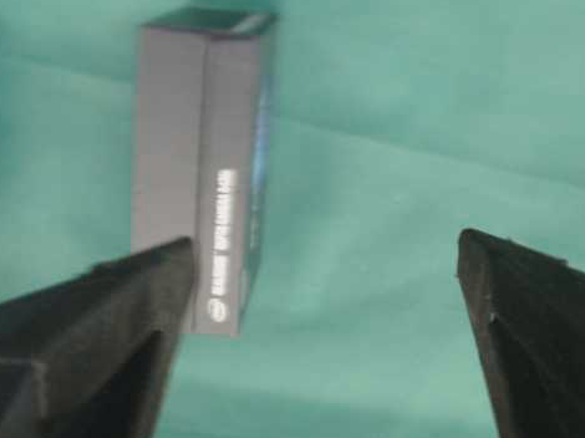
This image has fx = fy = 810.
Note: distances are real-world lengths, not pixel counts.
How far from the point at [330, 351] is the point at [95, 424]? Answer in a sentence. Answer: The distance is about 371 mm.
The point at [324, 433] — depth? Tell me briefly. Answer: Close to 508 mm.
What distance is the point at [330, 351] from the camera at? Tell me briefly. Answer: About 488 mm.
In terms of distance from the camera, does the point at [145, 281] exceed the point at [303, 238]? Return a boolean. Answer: False
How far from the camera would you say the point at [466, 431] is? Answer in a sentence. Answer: It's roughly 502 mm from the lens.
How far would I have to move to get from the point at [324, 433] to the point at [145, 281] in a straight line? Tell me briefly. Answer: Close to 398 mm.
